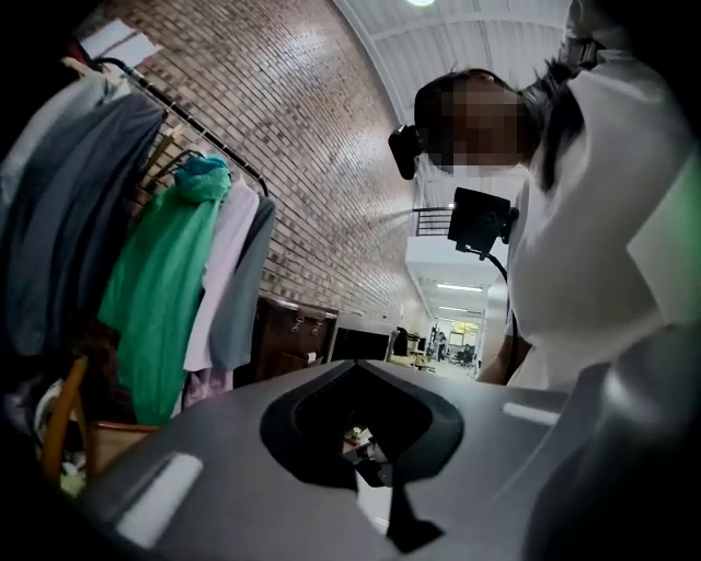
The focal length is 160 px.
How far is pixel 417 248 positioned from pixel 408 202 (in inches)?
40.21

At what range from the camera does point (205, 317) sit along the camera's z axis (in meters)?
0.291

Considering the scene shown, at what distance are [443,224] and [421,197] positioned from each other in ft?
3.759

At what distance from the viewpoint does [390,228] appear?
2419mm

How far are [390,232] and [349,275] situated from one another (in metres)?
1.236

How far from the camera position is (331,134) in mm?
1149

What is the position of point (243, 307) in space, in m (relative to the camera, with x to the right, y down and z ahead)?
(-0.278, 0.072, 0.377)

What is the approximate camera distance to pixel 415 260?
3.134 metres

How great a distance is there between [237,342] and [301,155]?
3.854ft

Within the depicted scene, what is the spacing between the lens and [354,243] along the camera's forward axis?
5.321 feet

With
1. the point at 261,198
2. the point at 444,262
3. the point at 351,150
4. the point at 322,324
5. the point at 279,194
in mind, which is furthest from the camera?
the point at 444,262

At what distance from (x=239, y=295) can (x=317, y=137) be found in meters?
1.314

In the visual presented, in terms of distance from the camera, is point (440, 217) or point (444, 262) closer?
point (444, 262)

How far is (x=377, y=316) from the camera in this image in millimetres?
2264

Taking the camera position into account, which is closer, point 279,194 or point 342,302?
point 279,194

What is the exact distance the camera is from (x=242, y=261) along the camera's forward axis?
0.377 metres

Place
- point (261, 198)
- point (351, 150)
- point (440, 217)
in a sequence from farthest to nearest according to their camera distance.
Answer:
point (440, 217) → point (351, 150) → point (261, 198)

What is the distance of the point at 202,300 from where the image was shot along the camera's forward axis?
291mm

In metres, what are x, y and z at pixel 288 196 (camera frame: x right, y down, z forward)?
(-0.396, -0.515, 0.931)

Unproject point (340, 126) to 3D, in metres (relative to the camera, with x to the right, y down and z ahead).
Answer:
(-0.113, -1.437, 1.224)

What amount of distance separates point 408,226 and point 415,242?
15.41 inches

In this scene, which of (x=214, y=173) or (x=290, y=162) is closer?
(x=214, y=173)

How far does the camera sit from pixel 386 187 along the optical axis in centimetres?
218.9
